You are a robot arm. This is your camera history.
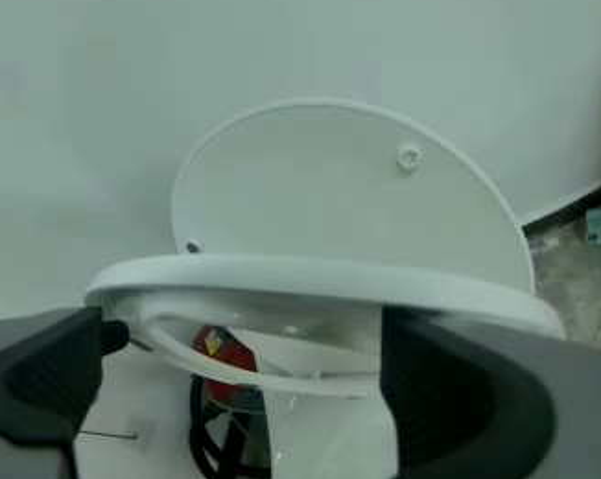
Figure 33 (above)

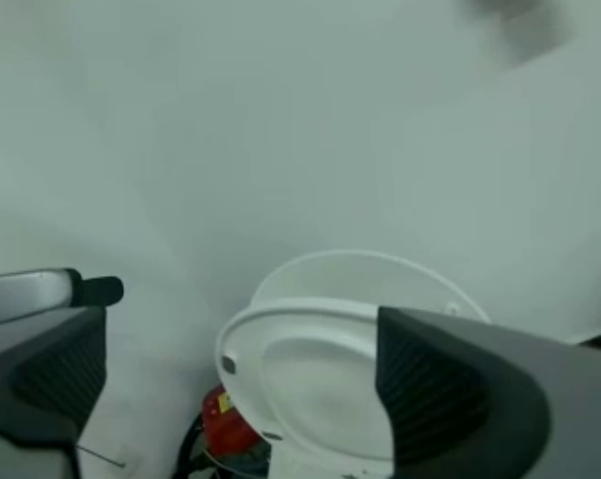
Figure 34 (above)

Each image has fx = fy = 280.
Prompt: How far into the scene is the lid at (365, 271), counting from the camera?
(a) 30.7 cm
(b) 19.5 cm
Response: a

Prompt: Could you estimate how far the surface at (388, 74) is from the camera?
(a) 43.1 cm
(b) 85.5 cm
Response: a

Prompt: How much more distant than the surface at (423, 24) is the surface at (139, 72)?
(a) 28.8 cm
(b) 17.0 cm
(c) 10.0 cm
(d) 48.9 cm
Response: b

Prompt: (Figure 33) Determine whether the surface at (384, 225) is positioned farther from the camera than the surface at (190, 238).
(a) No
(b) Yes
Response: a

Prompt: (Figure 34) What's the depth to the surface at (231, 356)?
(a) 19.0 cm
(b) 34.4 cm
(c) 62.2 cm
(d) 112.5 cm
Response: b

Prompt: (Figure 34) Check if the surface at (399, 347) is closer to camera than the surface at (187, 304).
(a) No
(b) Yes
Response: b

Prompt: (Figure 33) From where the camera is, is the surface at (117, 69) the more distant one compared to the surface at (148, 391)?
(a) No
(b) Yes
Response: a

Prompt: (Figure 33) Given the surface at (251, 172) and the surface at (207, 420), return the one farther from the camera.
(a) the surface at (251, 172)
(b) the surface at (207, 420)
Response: b

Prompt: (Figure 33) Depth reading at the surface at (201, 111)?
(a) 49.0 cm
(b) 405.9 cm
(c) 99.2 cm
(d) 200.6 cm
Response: a

